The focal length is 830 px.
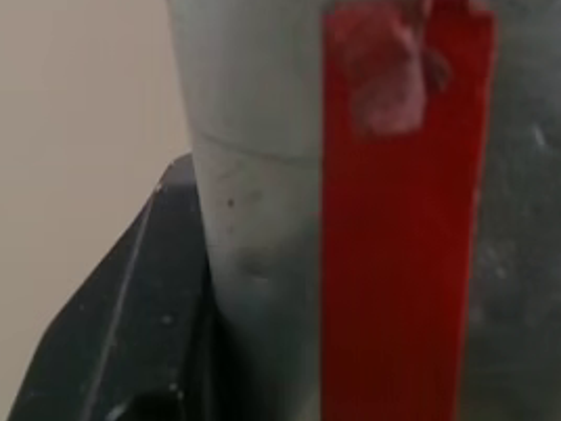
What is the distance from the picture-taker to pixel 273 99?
5.7 cm

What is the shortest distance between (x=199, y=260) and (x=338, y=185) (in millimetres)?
19

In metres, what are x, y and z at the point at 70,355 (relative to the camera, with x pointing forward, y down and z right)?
(0.065, 0.011, -0.016)

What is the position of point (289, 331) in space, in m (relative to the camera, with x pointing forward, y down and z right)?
(0.064, 0.009, 0.001)

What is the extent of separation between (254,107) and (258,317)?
0.017m

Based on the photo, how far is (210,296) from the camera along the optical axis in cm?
6.9

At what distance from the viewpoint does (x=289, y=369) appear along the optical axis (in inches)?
2.59

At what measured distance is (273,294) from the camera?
6.3cm

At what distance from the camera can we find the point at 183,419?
0.062 metres

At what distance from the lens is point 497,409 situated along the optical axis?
0.203 ft

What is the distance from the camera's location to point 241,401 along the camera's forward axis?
0.234 ft

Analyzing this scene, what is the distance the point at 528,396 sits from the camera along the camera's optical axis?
0.201 ft

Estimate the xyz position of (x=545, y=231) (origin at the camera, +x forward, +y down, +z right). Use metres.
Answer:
(0.055, 0.001, 0.018)

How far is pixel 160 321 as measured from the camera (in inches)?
2.61
